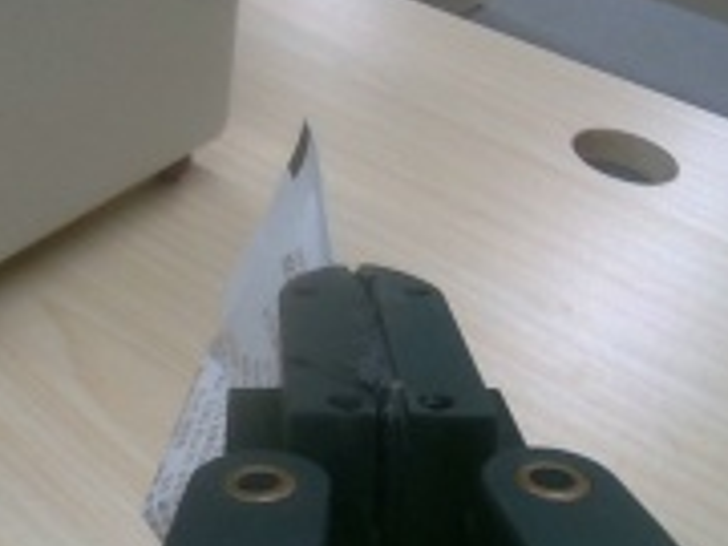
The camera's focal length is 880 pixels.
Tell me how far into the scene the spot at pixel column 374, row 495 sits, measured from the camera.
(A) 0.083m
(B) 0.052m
A
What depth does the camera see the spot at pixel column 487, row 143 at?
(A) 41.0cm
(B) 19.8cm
A
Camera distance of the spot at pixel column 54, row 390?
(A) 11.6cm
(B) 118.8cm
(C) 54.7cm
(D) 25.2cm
D
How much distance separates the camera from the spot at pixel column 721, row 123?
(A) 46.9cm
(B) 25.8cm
A
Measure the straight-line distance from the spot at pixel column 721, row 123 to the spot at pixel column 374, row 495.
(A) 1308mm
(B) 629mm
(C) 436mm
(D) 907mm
C
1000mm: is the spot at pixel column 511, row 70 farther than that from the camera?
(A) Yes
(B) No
B
